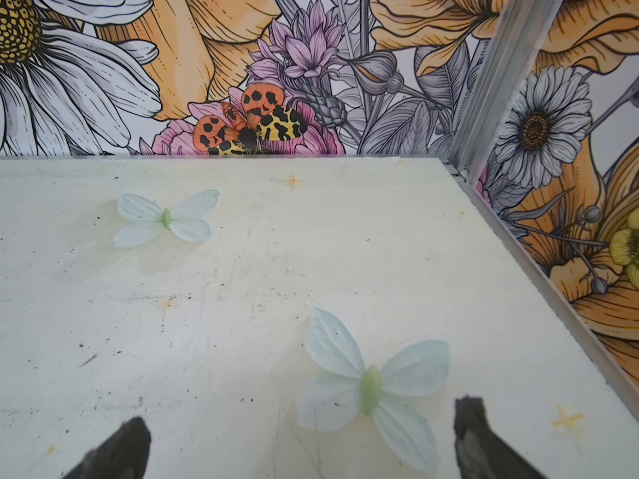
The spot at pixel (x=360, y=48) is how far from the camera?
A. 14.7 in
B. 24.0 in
A.
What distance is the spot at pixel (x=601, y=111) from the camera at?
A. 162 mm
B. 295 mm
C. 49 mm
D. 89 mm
B.
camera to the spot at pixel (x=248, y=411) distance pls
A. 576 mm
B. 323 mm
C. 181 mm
C.
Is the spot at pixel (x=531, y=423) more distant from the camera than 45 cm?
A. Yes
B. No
B.
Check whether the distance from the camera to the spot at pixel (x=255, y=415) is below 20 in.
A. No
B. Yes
B.
